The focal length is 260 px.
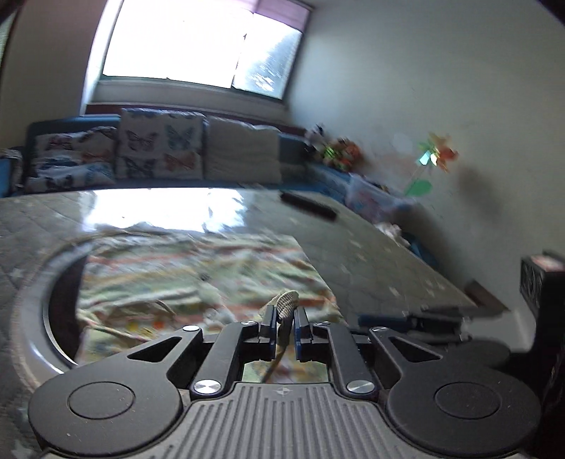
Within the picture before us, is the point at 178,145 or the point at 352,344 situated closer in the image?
the point at 352,344

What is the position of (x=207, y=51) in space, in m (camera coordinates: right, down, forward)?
(-0.790, -2.014, 2.041)

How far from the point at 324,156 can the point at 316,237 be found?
1802mm

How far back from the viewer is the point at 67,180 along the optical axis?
1065 mm

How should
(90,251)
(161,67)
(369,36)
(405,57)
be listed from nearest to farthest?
(90,251) → (405,57) → (369,36) → (161,67)

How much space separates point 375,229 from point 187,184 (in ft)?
4.308

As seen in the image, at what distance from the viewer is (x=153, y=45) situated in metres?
1.715

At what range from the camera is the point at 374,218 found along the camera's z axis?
5.379 ft

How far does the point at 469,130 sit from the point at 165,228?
173.5cm

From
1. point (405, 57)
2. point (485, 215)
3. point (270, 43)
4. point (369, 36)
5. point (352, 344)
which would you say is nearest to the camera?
point (352, 344)

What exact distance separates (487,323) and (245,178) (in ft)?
6.084

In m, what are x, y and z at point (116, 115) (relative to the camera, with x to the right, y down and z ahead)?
(-1.222, -0.964, 1.425)

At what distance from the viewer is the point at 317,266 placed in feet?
1.446

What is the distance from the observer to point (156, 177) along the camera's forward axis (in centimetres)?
152.3

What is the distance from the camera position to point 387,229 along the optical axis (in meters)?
1.488

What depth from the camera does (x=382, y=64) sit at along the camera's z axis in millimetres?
1657

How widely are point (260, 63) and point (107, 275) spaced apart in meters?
2.966

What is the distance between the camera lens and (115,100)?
5.621ft

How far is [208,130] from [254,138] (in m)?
0.355

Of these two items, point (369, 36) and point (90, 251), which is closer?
point (90, 251)

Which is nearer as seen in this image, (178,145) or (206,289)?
(206,289)

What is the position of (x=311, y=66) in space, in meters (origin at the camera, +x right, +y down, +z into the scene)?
(0.291, -1.968, 2.326)

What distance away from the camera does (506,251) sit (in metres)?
1.119
